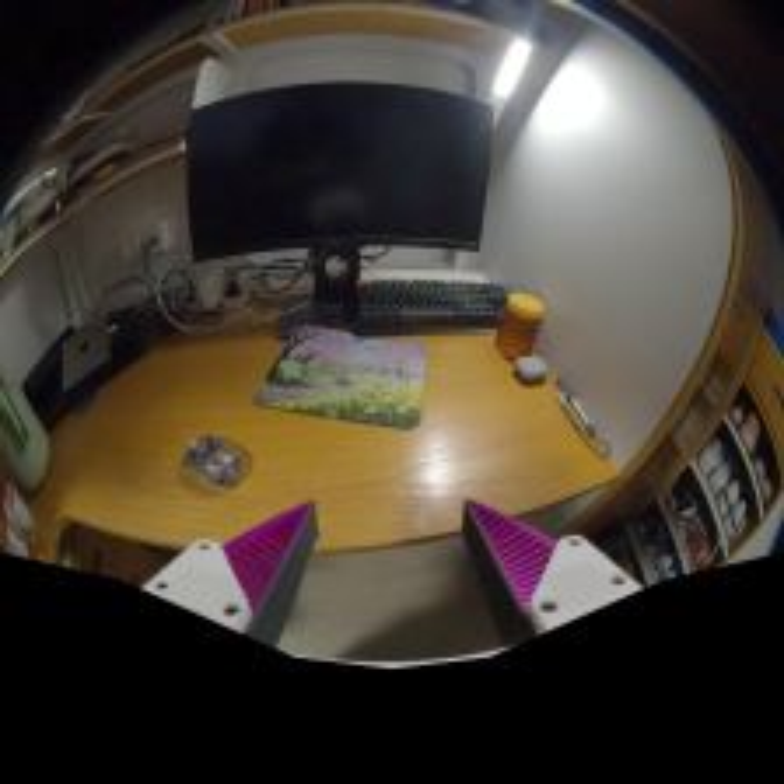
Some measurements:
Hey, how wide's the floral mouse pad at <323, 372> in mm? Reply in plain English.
The real-world width of the floral mouse pad at <323, 372> is close to 251 mm.
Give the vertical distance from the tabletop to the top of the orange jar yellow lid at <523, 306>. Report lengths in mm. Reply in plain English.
The top of the orange jar yellow lid at <523, 306> is 116 mm above the tabletop.
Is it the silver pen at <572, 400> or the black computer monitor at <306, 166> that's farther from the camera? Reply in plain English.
Out of the silver pen at <572, 400> and the black computer monitor at <306, 166>, the one further from the camera is the silver pen.
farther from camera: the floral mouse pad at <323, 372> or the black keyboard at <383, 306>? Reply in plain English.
Of the floral mouse pad at <323, 372> and the black keyboard at <383, 306>, the more distant from the viewpoint is the black keyboard.
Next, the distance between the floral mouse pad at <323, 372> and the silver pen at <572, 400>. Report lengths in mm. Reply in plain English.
Measured in 3D, the distance from the floral mouse pad at <323, 372> to the silver pen at <572, 400> is 451 mm.
